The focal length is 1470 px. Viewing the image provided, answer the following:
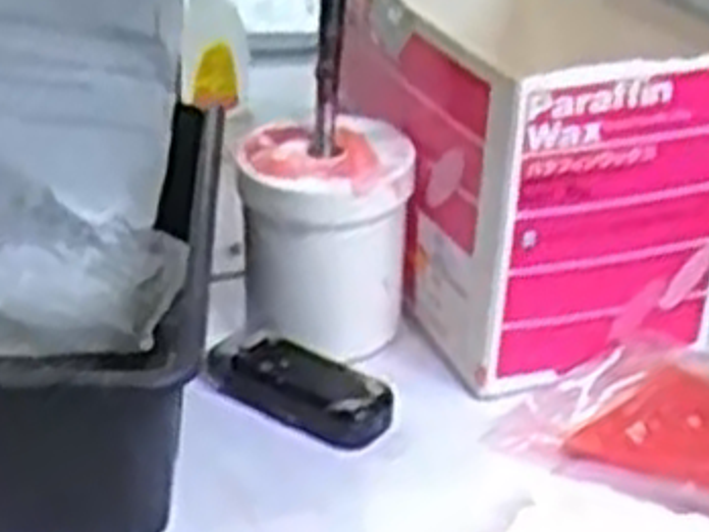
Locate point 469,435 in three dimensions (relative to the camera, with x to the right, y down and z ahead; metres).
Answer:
(0.035, 0.052, 0.455)

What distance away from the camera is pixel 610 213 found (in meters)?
0.45

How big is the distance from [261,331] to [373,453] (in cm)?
5.6

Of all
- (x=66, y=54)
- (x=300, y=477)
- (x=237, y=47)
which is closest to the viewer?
(x=300, y=477)

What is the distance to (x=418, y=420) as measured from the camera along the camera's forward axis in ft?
1.51

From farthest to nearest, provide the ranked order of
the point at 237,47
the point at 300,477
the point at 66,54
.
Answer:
the point at 237,47, the point at 66,54, the point at 300,477

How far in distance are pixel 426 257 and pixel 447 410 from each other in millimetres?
52

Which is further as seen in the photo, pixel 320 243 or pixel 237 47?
pixel 237 47

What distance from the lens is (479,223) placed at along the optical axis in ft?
1.47

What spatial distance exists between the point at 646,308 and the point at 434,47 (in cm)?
10.5

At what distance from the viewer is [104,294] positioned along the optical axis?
483mm

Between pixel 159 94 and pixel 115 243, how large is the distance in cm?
5.3

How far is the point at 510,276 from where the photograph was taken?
0.45 metres

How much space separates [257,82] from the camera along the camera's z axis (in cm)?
67.5

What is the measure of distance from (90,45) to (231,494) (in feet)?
0.55

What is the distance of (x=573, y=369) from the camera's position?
472mm

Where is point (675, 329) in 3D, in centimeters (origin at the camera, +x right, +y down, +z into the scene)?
(10.1, 2.1, 48.6)

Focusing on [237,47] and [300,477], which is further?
[237,47]

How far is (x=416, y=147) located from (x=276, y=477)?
0.391 ft

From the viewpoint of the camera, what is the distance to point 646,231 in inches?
18.22

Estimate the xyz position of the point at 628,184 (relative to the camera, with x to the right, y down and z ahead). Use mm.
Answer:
(80, -24, 453)

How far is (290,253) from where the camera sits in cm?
45.8
